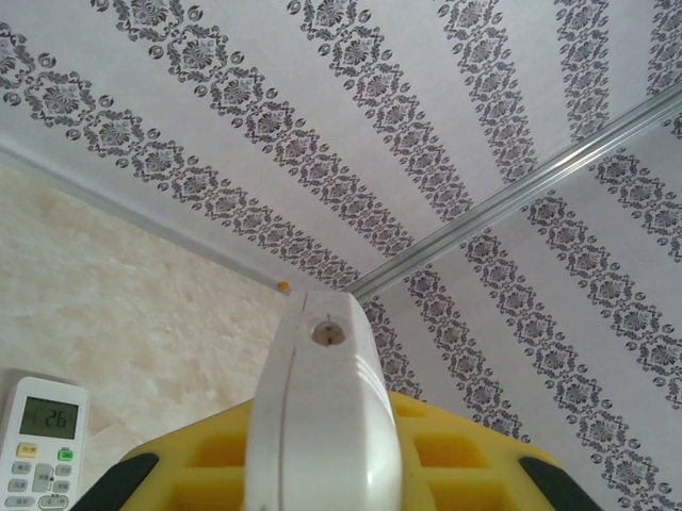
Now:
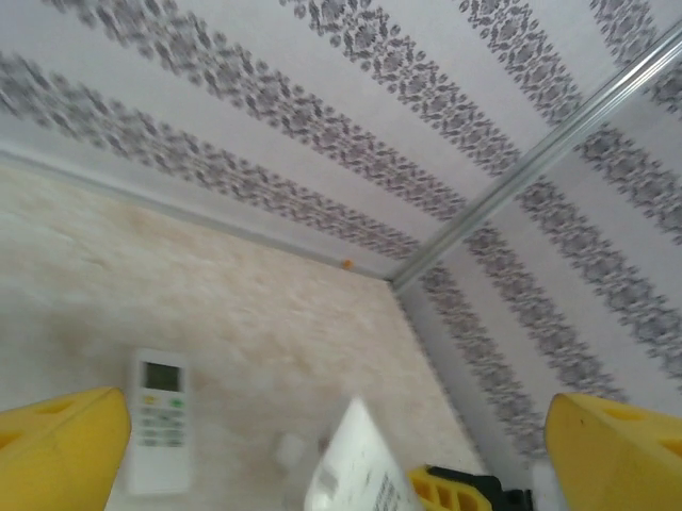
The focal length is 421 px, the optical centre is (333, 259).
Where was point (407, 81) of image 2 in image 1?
[386, 110]
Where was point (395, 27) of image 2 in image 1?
[388, 51]
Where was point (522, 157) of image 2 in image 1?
[474, 207]
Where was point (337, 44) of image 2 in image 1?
[325, 53]
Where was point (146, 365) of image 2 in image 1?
[31, 402]
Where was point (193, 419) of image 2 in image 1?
[84, 474]
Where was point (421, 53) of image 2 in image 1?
[406, 85]
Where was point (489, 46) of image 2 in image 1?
[470, 94]
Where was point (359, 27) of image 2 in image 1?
[352, 41]
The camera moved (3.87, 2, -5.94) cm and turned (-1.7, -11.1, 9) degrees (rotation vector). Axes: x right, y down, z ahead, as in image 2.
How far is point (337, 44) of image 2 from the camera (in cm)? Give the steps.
Match in image 1: (325, 53)
Lens distortion: small
With the camera's turn undone = (325, 53) rotated by (1.7, 11.1, -9) degrees = (373, 33)
Parallax in x = 373 − 337 = 36 px
Pixels from centre = 373 − 333 = 40 px
Depth = (focal length × move right − pixels from centre × move ahead) ÷ parallax = (421 × 3.87 − 40 × (-5.94)) ÷ 36 = (1629.27 − (-237.6)) ÷ 36 = 1866.87 ÷ 36 = 51.9 cm
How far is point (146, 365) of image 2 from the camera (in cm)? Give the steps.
Match in image 1: (31, 402)
Lens distortion: small
With the camera's turn undone = (31, 402) rotated by (1.7, 11.1, -9) degrees = (164, 409)
Parallax in y = 409 − 365 = 44 px
Pixels from centre = 409 − 259 = 150 px
Depth = (focal length × move down − pixels from centre × move ahead) ÷ parallax = (421 × 2 − 150 × (-5.94)) ÷ 44 = (842 − (-891)) ÷ 44 = 1733 ÷ 44 = 39.4 cm
